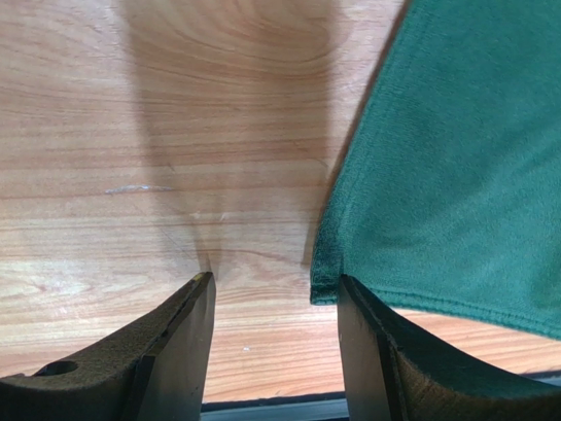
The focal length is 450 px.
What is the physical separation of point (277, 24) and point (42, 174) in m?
0.08

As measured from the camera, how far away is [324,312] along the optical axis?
17.0cm

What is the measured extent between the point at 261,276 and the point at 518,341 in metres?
0.12

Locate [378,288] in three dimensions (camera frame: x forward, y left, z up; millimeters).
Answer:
(164, -36, -29)

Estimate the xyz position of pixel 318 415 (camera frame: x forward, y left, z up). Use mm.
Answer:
(218, -19, -102)

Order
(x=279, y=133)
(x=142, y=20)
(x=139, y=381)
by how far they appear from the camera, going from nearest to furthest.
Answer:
(x=139, y=381) → (x=142, y=20) → (x=279, y=133)

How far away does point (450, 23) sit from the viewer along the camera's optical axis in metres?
0.11

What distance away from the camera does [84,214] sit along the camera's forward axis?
13.3 cm

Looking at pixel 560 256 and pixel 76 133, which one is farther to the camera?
pixel 560 256

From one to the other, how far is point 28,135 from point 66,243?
0.04 m

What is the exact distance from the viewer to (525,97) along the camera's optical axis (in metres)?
0.12

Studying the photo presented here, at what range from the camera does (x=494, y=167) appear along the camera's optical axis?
137mm

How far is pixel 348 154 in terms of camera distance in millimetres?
129

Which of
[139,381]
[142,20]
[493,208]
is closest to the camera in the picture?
[139,381]

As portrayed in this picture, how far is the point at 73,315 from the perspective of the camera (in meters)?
0.16

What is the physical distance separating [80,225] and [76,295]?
0.104 feet

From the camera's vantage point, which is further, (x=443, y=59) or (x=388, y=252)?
(x=388, y=252)

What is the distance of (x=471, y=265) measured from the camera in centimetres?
16.1

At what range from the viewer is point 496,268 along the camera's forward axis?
164mm

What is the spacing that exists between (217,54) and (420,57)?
0.168 ft

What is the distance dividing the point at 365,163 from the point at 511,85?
0.144 ft

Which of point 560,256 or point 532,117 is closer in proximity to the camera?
point 532,117

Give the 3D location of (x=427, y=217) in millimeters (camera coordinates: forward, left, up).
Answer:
(146, -48, -2)
